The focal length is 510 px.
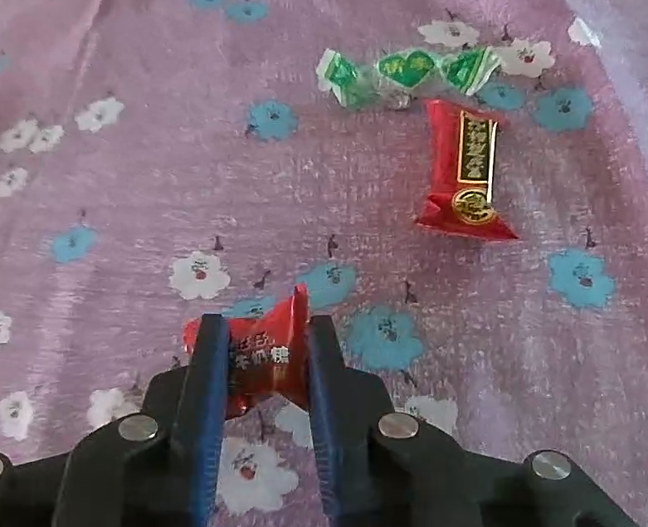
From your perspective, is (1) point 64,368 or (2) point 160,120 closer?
(1) point 64,368

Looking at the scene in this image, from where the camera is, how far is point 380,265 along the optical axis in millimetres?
163

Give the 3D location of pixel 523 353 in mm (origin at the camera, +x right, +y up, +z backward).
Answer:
(59, -27, -141)

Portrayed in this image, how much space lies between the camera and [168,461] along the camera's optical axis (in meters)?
0.076

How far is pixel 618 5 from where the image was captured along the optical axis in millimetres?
207

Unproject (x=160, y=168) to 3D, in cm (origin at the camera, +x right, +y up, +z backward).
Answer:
(-6.6, 3.8, -19.8)

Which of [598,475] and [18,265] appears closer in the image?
[598,475]

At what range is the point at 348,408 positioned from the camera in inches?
3.59

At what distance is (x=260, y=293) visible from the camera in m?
0.164

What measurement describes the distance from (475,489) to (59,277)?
0.545 feet

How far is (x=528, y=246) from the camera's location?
0.158 metres

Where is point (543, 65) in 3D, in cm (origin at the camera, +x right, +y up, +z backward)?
(9.8, 8.1, -19.5)

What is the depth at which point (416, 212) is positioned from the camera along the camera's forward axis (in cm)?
17.1

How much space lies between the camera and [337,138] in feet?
0.632

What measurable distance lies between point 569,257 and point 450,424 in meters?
0.066

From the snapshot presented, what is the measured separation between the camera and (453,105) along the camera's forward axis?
6.87 inches

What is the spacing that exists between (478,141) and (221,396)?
0.117 meters

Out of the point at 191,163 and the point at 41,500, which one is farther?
the point at 191,163

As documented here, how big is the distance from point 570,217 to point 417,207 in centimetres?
5.4

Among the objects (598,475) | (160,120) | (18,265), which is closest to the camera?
(598,475)

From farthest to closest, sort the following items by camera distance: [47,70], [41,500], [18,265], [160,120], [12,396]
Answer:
1. [47,70]
2. [160,120]
3. [18,265]
4. [12,396]
5. [41,500]

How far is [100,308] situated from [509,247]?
0.460 ft
